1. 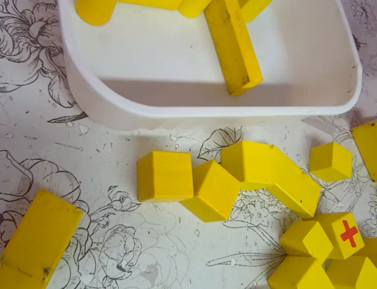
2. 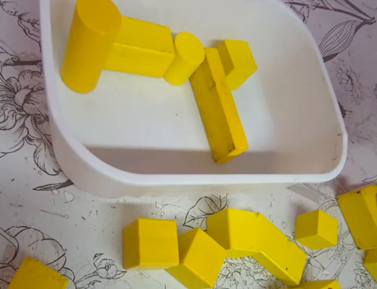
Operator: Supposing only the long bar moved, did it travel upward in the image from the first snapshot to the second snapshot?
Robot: no
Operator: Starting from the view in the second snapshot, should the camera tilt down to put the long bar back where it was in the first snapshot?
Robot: yes
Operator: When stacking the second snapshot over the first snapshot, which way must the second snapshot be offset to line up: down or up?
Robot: up
